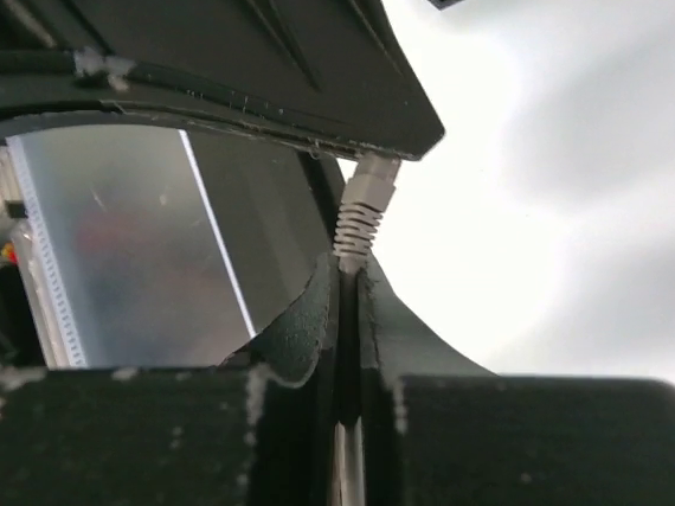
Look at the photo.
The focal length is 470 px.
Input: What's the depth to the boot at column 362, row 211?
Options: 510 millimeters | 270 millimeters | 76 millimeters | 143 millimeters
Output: 143 millimeters
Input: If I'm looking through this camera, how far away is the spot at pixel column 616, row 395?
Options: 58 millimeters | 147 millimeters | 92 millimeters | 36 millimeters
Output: 36 millimeters
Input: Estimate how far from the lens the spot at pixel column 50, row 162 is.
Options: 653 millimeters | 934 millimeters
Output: 653 millimeters
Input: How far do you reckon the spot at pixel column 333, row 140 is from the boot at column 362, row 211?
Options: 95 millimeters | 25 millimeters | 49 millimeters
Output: 25 millimeters
